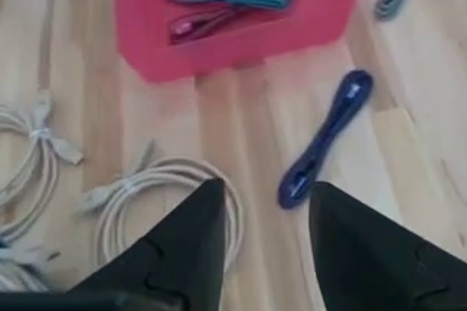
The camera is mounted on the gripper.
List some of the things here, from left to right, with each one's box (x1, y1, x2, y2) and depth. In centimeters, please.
white coiled cable: [81, 143, 244, 272]; 47.2 cm
dark blue cable bundle: [278, 71, 373, 209]; 48.8 cm

